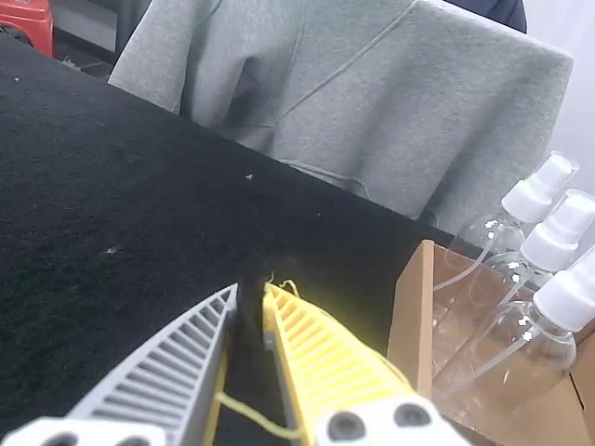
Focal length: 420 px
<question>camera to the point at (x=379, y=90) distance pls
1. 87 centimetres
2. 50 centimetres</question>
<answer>2</answer>
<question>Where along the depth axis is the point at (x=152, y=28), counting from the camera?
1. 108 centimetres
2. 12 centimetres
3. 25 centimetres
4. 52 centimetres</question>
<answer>4</answer>
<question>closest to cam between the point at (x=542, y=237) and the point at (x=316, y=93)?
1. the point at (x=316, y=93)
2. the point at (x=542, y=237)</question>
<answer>2</answer>
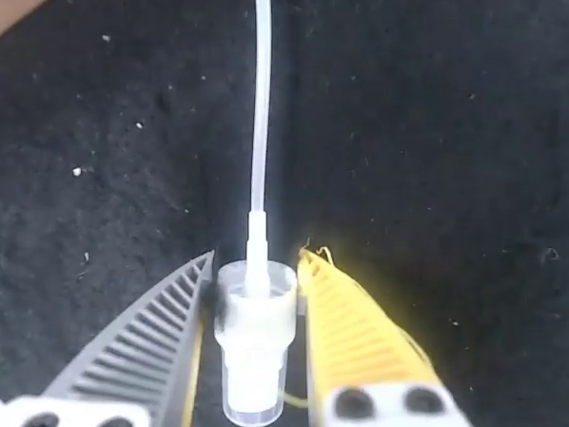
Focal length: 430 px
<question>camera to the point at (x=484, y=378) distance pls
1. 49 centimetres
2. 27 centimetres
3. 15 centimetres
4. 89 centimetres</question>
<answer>3</answer>
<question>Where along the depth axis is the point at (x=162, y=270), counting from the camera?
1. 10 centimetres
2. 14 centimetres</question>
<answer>2</answer>
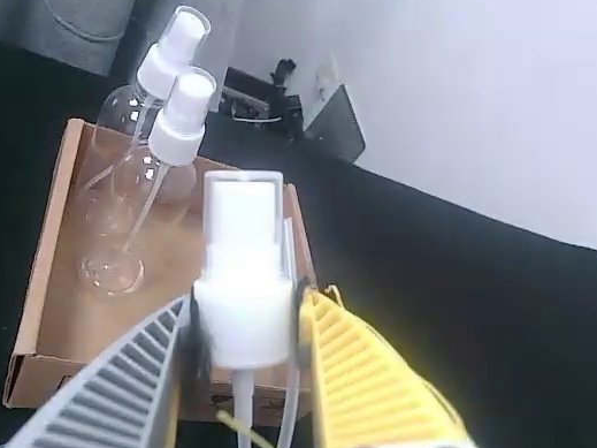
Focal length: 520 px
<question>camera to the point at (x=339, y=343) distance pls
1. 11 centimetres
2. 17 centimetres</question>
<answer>1</answer>
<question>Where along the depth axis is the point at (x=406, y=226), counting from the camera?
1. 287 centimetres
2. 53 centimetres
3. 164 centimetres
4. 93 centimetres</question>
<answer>2</answer>
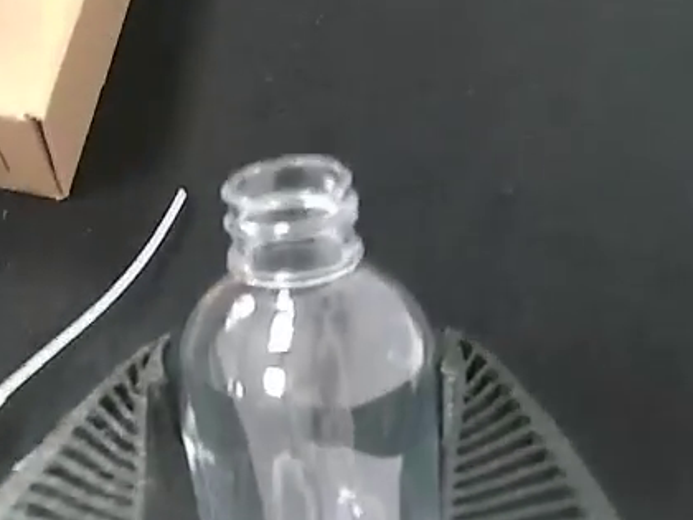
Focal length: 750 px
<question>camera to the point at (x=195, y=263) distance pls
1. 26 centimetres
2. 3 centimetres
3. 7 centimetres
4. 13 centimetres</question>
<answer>1</answer>
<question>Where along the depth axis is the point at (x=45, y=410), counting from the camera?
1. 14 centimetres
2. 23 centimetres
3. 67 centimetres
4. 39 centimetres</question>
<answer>2</answer>
